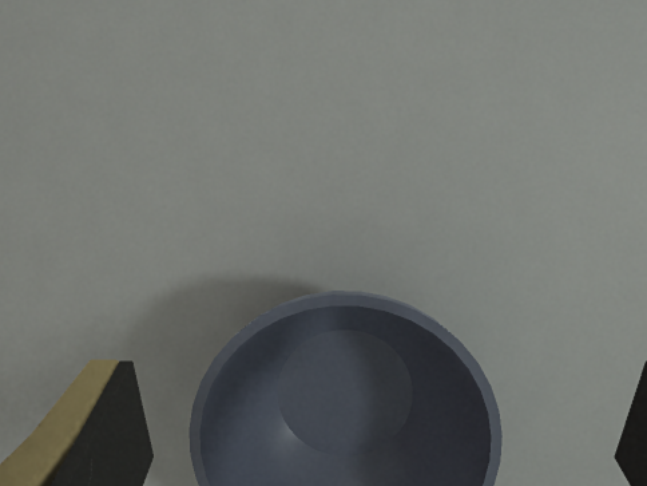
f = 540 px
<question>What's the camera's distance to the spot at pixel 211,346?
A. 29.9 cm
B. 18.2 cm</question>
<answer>B.</answer>
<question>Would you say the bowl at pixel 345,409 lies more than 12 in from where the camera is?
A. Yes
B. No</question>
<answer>B.</answer>
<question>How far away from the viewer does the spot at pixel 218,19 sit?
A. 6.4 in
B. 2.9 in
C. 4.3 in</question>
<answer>A.</answer>
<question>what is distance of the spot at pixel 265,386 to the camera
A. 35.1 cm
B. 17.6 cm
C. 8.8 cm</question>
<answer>B.</answer>
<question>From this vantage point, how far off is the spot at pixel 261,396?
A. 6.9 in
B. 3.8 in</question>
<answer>A.</answer>
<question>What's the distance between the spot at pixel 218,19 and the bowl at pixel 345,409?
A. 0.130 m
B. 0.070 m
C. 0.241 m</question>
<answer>A.</answer>
